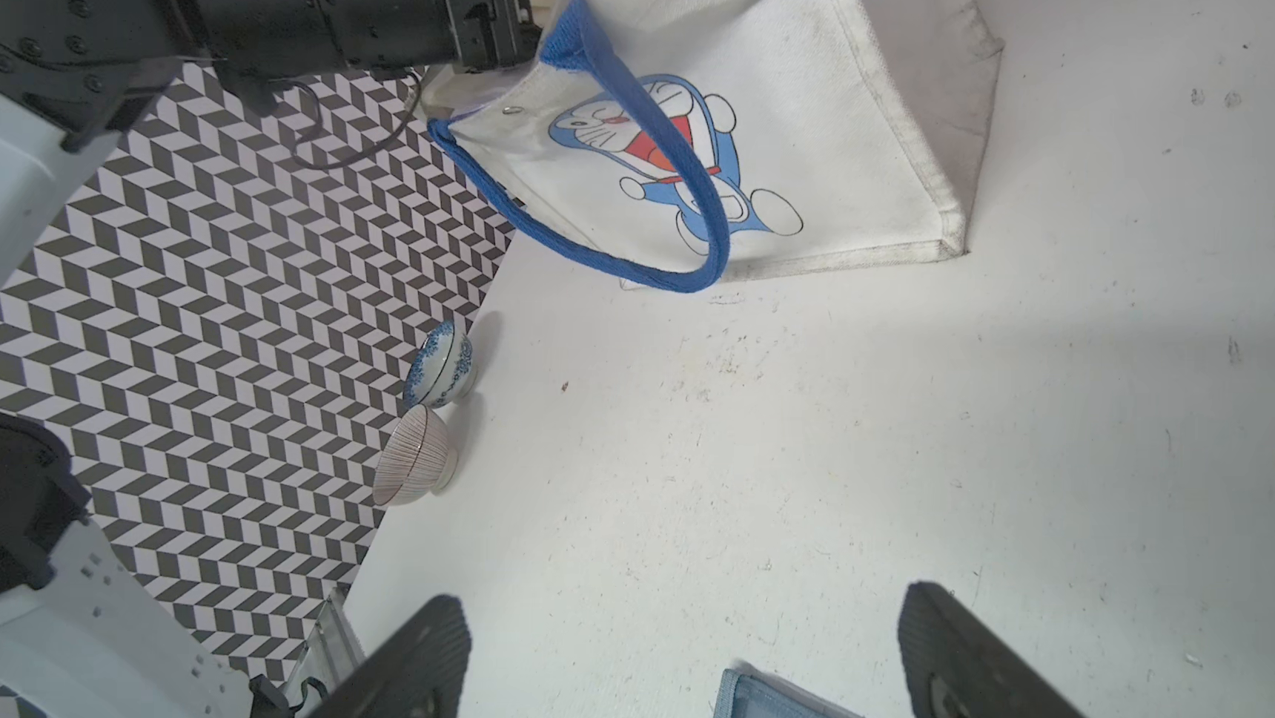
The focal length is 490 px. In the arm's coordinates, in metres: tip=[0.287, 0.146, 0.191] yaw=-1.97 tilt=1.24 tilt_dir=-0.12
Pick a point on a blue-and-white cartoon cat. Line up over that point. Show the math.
Blue-and-white cartoon cat: pixel (597, 125)
Spot straight below the gripper: (943, 700)
Error right in the image ~ -0.060 m
Error up in the image ~ 0.254 m
Image right, in the arm's axes = (cos(yaw), sin(yaw)) = (cos(-1.97), sin(-1.97)) = (-0.389, -0.921)
Image up, in the arm's axes = (-sin(yaw), cos(yaw)) = (0.921, -0.389)
Move = error right * image right + error up * image up = -0.060 * (-0.389, -0.921) + 0.254 * (0.921, -0.389) = (0.257, -0.044) m
Target = tip + move = (0.287, 0.146) + (0.257, -0.044) = (0.544, 0.102) m
Length of the move = sqrt(0.257**2 + (-0.044)**2) = 0.261 m
Lined up to begin with (within 0.02 m)? 0.261 >= 0.02, so no
